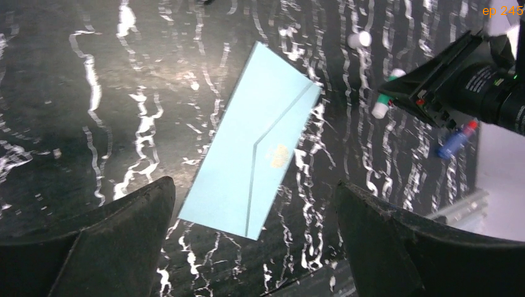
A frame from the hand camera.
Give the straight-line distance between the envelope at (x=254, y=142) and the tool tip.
7.0 inches.

